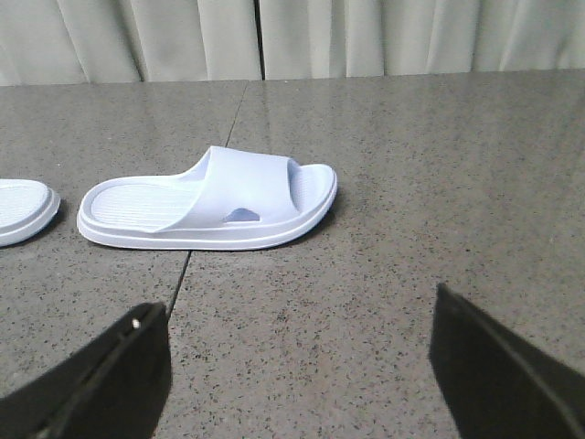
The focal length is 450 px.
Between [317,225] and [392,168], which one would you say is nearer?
[317,225]

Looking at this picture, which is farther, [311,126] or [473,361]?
[311,126]

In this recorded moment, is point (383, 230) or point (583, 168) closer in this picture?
point (383, 230)

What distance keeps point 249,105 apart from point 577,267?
1.468 feet

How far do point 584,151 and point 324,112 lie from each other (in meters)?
0.309

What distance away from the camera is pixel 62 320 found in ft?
1.115

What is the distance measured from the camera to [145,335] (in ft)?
0.327

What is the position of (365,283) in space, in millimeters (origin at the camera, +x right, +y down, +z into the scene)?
(59, 59, 354)

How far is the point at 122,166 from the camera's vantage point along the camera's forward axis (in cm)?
52.2

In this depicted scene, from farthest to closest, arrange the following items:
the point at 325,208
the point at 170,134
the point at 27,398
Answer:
the point at 170,134 → the point at 325,208 → the point at 27,398

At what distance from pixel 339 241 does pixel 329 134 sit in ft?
0.676

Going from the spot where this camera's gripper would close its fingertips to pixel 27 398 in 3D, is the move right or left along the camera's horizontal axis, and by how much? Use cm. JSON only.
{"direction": "left", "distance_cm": 4.6}

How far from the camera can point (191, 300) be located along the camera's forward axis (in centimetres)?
35.0

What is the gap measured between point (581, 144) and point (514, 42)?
24.7 cm

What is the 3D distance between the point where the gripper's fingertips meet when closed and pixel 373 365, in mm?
200

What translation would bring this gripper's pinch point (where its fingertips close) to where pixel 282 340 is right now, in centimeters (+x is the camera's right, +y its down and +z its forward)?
(-0.8, 6.0, 19.9)

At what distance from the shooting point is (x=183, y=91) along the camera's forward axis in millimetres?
698

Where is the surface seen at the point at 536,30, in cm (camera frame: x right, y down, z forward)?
(36.5, -26.4, 67.3)

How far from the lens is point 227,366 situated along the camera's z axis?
30.1 cm

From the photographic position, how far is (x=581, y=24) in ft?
2.197

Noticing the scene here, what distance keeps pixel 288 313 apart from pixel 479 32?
0.565 m

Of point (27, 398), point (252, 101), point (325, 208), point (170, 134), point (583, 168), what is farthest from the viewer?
point (252, 101)

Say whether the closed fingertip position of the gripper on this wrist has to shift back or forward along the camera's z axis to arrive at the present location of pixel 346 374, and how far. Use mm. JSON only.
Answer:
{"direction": "forward", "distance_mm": 175}

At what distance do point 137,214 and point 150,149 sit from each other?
0.171 meters

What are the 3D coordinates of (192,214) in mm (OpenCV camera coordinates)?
(-81, 4, 375)

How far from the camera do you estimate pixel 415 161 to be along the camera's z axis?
19.68 inches

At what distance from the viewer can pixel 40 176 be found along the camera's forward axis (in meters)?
0.510
